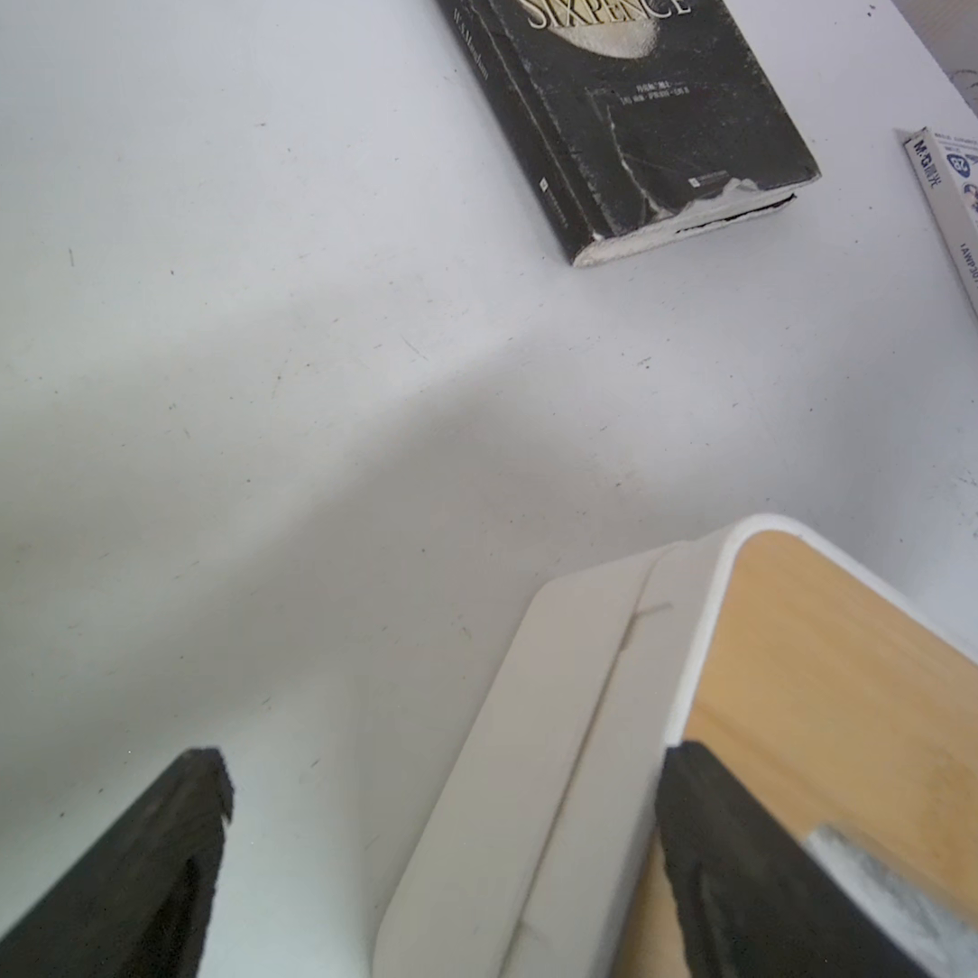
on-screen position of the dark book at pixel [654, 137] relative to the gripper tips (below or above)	above
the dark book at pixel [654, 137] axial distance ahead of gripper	223 millimeters
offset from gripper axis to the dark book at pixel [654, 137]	89 millimeters right, 75 millimeters up
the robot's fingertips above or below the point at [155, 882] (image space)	above
